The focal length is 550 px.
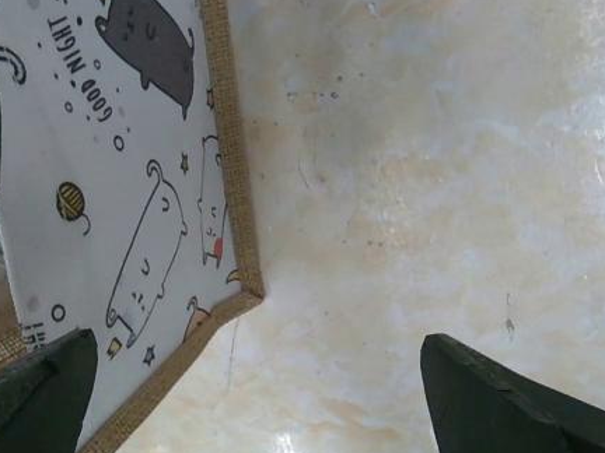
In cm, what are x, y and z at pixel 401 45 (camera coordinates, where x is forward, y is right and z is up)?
(24.6, 4.3, 7.8)

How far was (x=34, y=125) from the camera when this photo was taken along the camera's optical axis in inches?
5.86

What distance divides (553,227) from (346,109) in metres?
0.11

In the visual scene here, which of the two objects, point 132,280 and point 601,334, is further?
point 601,334

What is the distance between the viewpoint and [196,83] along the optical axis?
0.25 metres

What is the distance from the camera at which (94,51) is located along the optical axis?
177 mm

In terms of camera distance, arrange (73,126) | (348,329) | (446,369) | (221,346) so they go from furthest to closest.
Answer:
(221,346) → (348,329) → (73,126) → (446,369)

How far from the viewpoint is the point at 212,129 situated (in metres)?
0.27

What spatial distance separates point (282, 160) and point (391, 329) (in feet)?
0.35

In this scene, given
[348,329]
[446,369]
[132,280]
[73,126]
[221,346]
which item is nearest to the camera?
[446,369]

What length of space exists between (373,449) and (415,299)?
104mm

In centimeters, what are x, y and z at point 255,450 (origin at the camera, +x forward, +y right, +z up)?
(34.6, -3.0, -14.6)

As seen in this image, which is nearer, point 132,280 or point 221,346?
point 132,280

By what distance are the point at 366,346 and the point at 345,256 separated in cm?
5.3

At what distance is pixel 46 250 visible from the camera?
15.0cm

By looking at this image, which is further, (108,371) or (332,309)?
(332,309)

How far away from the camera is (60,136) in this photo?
158mm

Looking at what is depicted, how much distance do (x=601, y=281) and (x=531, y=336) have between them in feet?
0.14

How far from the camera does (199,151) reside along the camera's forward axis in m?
0.25

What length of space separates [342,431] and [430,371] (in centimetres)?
20.1

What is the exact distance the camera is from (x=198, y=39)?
0.25 m

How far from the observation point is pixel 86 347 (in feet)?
0.44

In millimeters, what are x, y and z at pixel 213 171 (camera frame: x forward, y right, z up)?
(265, -43, 26)
